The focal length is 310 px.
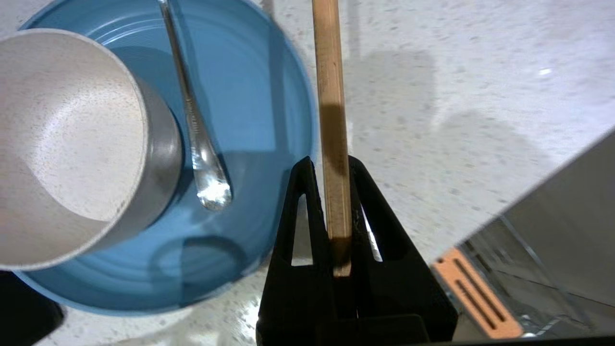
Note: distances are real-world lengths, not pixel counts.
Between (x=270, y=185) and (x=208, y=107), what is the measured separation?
2.61 inches

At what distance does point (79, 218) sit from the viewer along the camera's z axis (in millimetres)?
193

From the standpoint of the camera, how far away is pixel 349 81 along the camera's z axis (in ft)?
0.690

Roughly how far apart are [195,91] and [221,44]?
0.114ft

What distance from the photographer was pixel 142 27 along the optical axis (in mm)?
210

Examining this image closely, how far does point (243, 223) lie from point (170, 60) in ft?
0.390

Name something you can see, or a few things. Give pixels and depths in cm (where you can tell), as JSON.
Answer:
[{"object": "metal spoon", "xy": [196, 140], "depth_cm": 19.5}, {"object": "blue plate", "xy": [259, 96]}, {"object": "white table", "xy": [457, 120]}, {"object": "cream bowl", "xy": [72, 144]}]

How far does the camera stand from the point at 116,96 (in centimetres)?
19.9

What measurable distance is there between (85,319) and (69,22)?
192 millimetres

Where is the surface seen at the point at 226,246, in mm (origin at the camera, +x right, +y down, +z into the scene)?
(-49, 42, 191)

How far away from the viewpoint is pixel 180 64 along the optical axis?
200 mm

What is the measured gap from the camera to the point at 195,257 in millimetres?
192

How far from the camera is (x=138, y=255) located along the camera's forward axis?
0.626 feet

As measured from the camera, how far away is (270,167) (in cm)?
19.4

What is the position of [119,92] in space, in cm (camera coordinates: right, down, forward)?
(-11.9, -5.5, 19.8)
